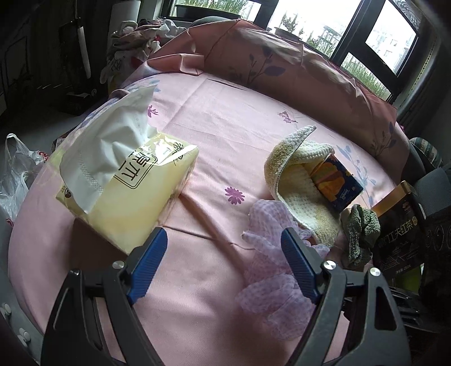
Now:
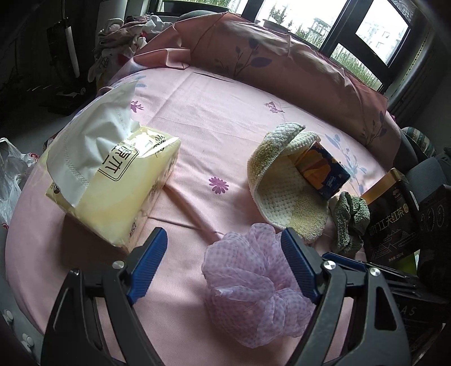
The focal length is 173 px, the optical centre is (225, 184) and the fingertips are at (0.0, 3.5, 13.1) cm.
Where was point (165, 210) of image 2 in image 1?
[180, 219]
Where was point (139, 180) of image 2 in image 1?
[156, 188]
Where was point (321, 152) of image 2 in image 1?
[336, 165]
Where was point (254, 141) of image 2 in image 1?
[269, 151]
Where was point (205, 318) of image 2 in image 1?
[216, 328]
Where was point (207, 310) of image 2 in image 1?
[218, 321]
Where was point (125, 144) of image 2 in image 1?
[143, 150]
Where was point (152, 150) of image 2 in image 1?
[169, 158]
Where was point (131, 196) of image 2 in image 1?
[148, 205]
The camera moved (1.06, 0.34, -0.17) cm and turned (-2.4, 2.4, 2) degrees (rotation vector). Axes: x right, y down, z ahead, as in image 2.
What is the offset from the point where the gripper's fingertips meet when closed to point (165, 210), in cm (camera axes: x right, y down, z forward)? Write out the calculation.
In image 1: (180, 219)
Lens distortion: small
With the camera's turn undone = (180, 219) rotated by (2.4, -2.4, -2) degrees = (174, 214)
Disparity in x = 174 - 165 = 9 px, too small to triangulate
Depth ≈ 17.1 cm
Right of the camera ≈ -6.3 cm
Down from the camera ≈ 2.7 cm
From the fingertips = (right, down, depth) - fingertips = (-6.3, 2.7, 17.1) - (0.0, 3.5, 13.1) = (-6.3, -0.8, 4.0) cm
Between the fingers? no
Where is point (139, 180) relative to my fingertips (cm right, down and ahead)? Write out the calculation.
In image 1: (156, 188)
Lens distortion: too large to triangulate
Depth ≈ 12.3 cm
Right of the camera ≈ -6.8 cm
Down from the camera ≈ -0.3 cm
From the fingertips = (right, down, depth) - fingertips = (-6.8, -0.3, 12.3) - (0.0, 3.5, 13.1) = (-6.8, -3.8, -0.8) cm
Between the fingers? no
